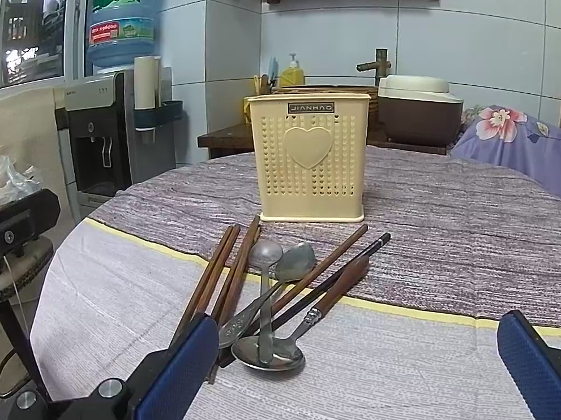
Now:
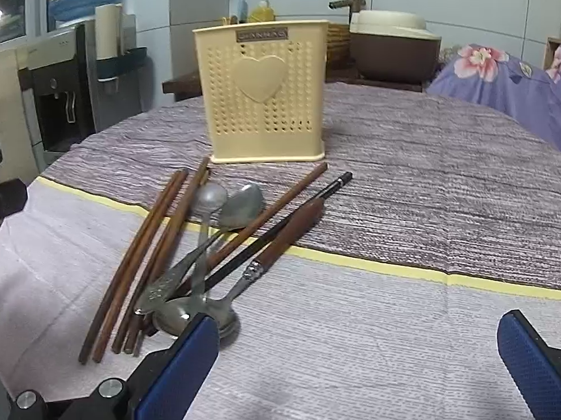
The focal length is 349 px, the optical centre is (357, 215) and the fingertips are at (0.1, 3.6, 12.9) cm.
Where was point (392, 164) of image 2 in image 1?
[424, 226]
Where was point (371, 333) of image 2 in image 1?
[415, 365]
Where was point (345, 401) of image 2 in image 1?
[397, 417]
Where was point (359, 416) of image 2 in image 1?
out of view
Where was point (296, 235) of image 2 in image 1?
[346, 287]
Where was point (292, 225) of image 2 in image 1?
[343, 279]
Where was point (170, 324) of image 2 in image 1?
[248, 357]
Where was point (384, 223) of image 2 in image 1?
[420, 278]
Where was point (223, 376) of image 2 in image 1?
[293, 399]
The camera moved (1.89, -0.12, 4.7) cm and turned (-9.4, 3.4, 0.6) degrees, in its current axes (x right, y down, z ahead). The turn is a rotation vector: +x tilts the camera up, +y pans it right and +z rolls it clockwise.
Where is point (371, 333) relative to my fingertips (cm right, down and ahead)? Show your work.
In image 1: (415, 365)
Lens distortion: too large to triangulate
Depth ≈ 18.7 cm
Right of the camera ≈ 0.7 cm
Down from the camera ≈ 6.6 cm
Offset = (right, down, depth) - fingertips = (0.7, 6.6, 18.7) - (0.1, 3.6, 12.9) = (0.6, 3.0, 5.8) cm
Is that point where the fingertips would close? no
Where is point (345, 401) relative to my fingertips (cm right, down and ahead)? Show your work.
In image 1: (397, 417)
Lens distortion: too large to triangulate
Depth ≈ 14.9 cm
Right of the camera ≈ -0.6 cm
Down from the camera ≈ 8.8 cm
Offset = (right, down, depth) - fingertips = (-0.6, 8.8, 14.9) - (0.1, 3.6, 12.9) = (-0.7, 5.2, 2.0) cm
Is that point where the fingertips would close? no
